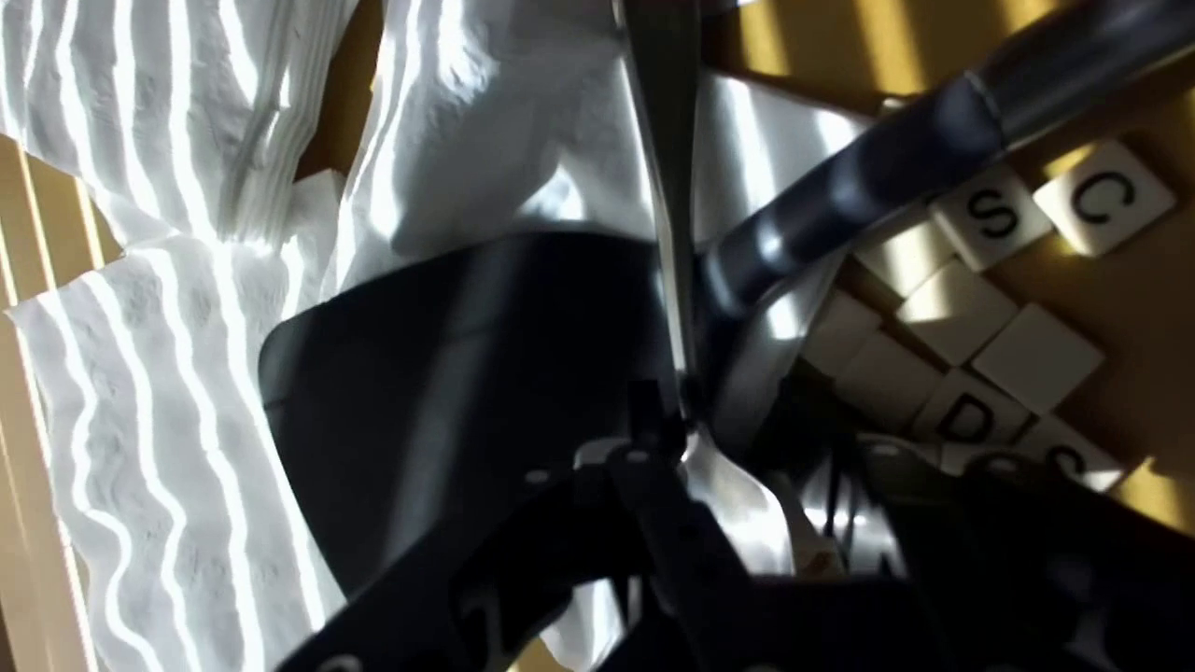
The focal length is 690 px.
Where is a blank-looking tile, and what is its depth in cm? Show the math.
Location: (956, 311)
Opposite edges: (925, 343), (987, 281)
Size in the image = √((987 - 925)² + (343 - 281)²) = 88 px
Actual size ≈ 1.9 cm
Distance = focal length · actual size / size in the image = 690 · 1.9 / 88 = 14.9 cm
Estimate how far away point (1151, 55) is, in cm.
11.6
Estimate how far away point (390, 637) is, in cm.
8.3
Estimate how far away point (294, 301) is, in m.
0.22
